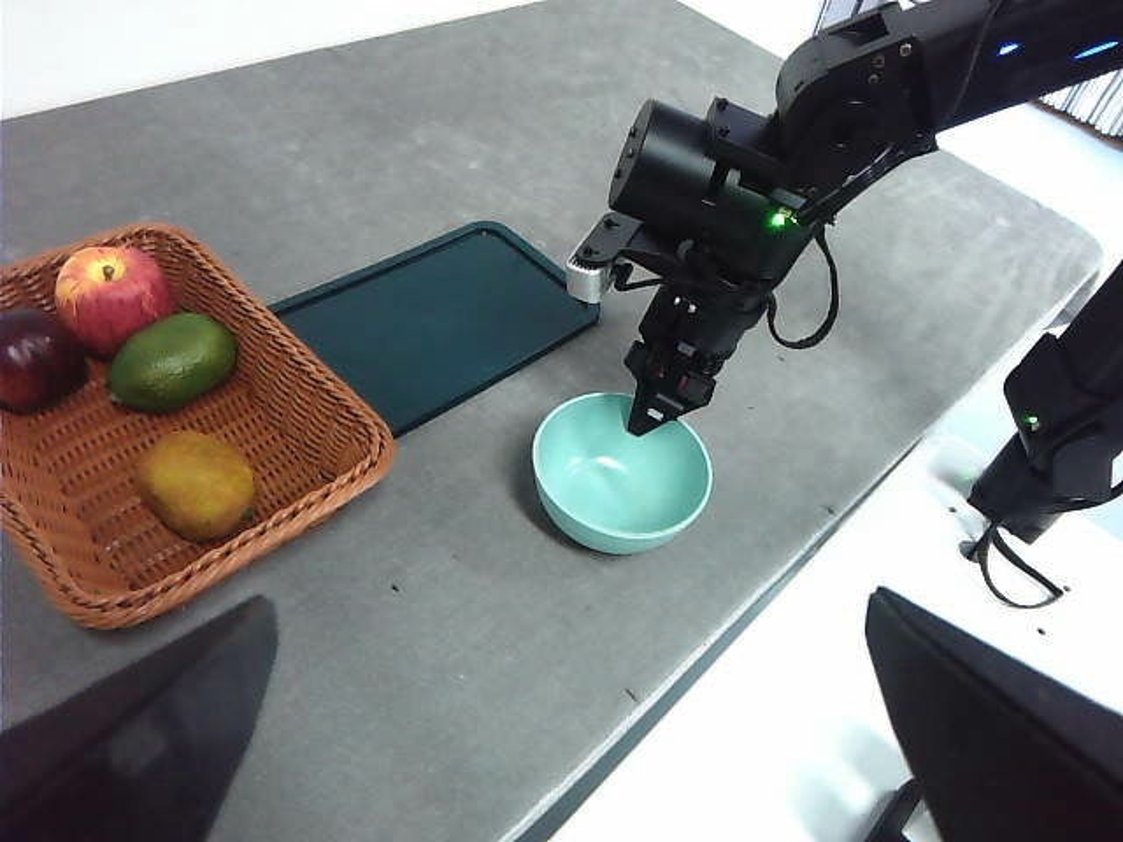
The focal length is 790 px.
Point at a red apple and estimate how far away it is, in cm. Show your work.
Location: (111, 290)
Endpoints: (66, 324), (155, 259)
Size in pixels = √((155 − 66)² + (324 − 259)²) = 110 px
Physical size ≈ 7.0 cm
Depth = focal length × physical size / size in pixels = 790 × 7.0 / 110 = 50.3 cm
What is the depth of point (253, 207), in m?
0.72
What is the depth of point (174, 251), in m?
0.59
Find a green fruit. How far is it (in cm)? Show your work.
Location: (172, 360)
Endpoints: (149, 325), (193, 400)
Size in pixels = √((193 − 149)² + (400 − 325)²) = 87 px
Physical size ≈ 5.6 cm
Depth = focal length × physical size / size in pixels = 790 × 5.6 / 87 = 50.9 cm
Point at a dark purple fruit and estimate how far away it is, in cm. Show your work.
Location: (34, 360)
Endpoints: (43, 313), (43, 407)
Size in pixels = 407 − 313 = 94 px
Physical size ≈ 6.1 cm
Depth = focal length × physical size / size in pixels = 790 × 6.1 / 94 = 51.3 cm
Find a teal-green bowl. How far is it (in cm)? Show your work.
Location: (623, 485)
Endpoints: (536, 435), (698, 516)
Size in pixels = √((698 − 536)² + (516 − 435)²) = 181 px
Physical size ≈ 12.0 cm
Depth = focal length × physical size / size in pixels = 790 × 12.0 / 181 = 52.4 cm
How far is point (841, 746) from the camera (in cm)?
47.4
